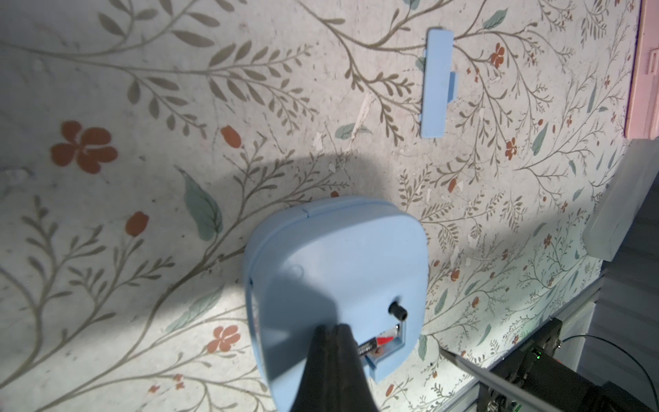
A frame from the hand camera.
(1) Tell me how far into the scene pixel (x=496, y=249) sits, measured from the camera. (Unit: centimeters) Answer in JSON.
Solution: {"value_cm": 22.5}
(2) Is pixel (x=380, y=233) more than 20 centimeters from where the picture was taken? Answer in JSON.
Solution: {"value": false}
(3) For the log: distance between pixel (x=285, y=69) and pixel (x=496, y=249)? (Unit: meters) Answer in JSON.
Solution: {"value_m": 0.240}
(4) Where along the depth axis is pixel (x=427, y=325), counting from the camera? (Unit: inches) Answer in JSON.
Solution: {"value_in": 7.8}
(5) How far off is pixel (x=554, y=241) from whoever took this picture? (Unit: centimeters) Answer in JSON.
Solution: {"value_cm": 29.0}
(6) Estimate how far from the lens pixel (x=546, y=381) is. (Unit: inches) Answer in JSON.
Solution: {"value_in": 11.2}
